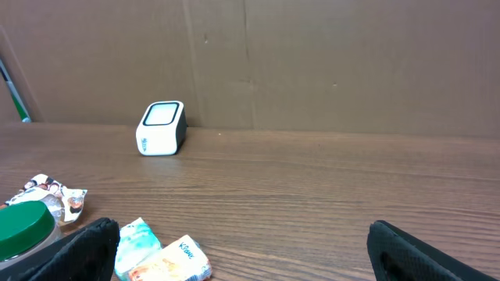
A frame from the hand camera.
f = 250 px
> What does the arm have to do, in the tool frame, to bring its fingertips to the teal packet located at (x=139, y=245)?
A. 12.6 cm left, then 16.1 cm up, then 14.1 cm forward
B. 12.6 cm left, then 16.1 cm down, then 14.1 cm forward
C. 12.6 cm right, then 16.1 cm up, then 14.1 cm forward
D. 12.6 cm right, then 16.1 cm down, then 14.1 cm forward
B. 12.6 cm left, then 16.1 cm down, then 14.1 cm forward
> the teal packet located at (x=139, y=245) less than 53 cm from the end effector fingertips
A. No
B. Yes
B. Yes
